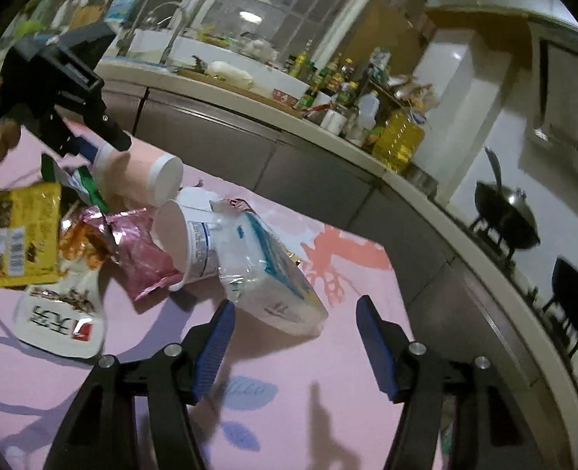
### Give the 3D distance separating the spot at pixel 165,128 and the spot at pixel 471,141.
A. 2567 mm
B. 1247 mm
B

### Length of the straight line joining the spot at pixel 141,103 and the spot at pixel 152,89?
A. 70 mm
B. 43 mm
B

### From this vantage point, how far off is the spot at pixel 367,260?
A. 502 mm
B. 352 mm
B

### Compared to the spot at pixel 165,128, how much farther from the lens is the spot at pixel 471,141?
A. 523 mm
B. 331 mm
B

### Estimate how far from the lens the spot at pixel 141,103 is.
A. 257 mm
B. 149 mm
C. 443 mm
C

### As seen in the photo, which lies farther from the camera: the spot at pixel 423,364 or the spot at pixel 152,89?
A. the spot at pixel 152,89
B. the spot at pixel 423,364
A

